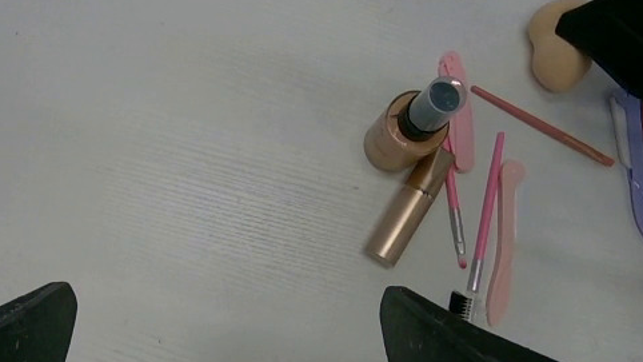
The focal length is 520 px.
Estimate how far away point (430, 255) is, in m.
0.33
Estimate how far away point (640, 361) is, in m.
0.32
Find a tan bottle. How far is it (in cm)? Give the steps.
Location: (410, 130)
Endpoints: (394, 100), (439, 145)
Span in the image = √((439 − 394)² + (145 − 100)²) = 64 px
Real span ≈ 3.5 cm
Distance from the camera = focal length × real span ÷ span in the image = 520 × 3.5 ÷ 64 = 28.4 cm
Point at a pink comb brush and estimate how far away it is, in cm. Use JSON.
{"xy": [467, 301], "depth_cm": 32.4}
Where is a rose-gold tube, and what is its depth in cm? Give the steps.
Location: (404, 214)
Endpoints: (376, 261), (442, 150)
Span in the image = √((442 − 376)² + (261 − 150)²) = 129 px
Real span ≈ 7.9 cm
Distance from the camera = focal length × real span ÷ span in the image = 520 × 7.9 ÷ 129 = 31.8 cm
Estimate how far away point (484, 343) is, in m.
0.10
